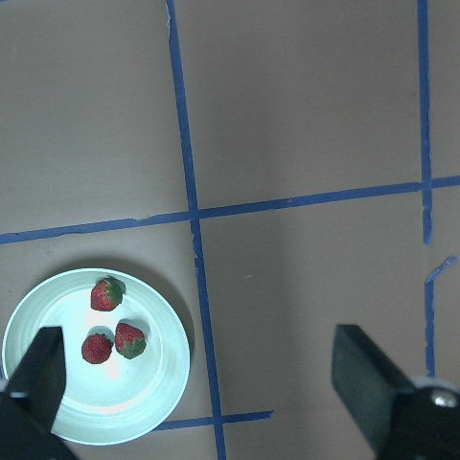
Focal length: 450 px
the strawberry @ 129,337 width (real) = 0.032 meters
